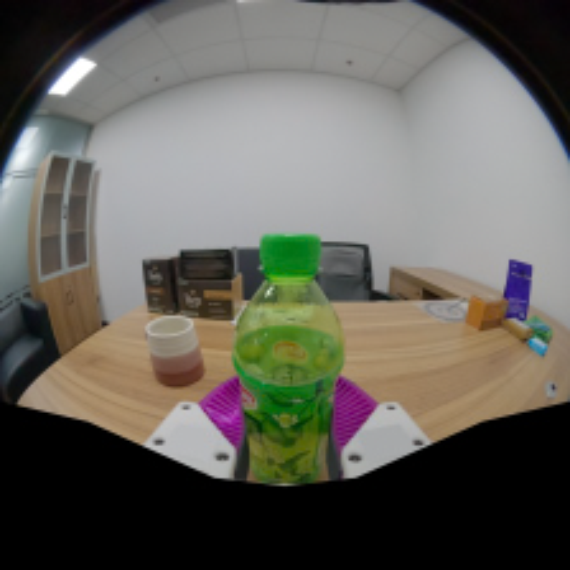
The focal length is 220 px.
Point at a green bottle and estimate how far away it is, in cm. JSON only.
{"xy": [288, 357], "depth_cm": 8.5}
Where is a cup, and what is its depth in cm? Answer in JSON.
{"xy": [174, 349], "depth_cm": 25.4}
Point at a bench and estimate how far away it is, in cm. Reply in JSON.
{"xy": [421, 344], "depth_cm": 37.7}
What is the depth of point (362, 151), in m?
1.481
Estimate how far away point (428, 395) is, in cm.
23.1
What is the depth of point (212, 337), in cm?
42.6
